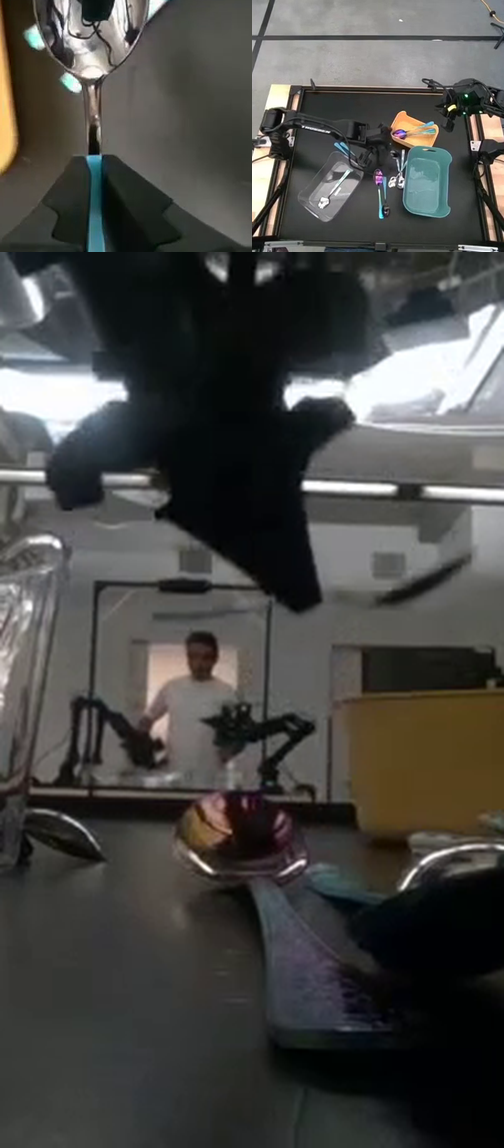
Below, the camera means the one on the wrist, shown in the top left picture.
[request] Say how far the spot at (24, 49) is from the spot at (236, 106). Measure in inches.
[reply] It's about 5.3 in.
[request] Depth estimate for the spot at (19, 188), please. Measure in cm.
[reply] Somewhere near 23.9 cm.
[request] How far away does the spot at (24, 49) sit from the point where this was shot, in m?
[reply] Maybe 0.233 m.
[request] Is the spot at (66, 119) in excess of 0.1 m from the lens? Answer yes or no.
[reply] Yes.
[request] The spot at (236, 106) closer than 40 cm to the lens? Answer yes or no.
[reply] Yes.
